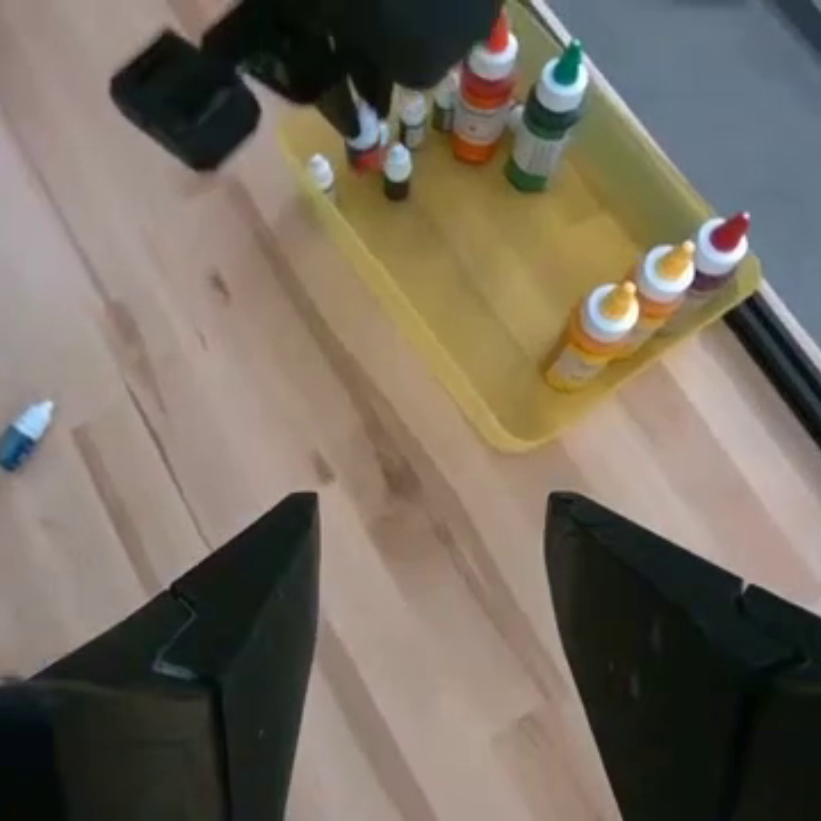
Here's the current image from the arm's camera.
**When pixel columns are numbered from the right, which object has the smaller column index, the red cap located at <728, 236> or the small bottle located at <555, 101>?**
the red cap

**Would packing the small bottle located at <555, 101> away shrink the tally of items left of the gripper in the camera's view?**
no

**Seen from the camera, does reaching the red cap located at <728, 236> from its left put the hand between the white cap located at <397, 158> and the red cap located at <728, 236>?**
yes

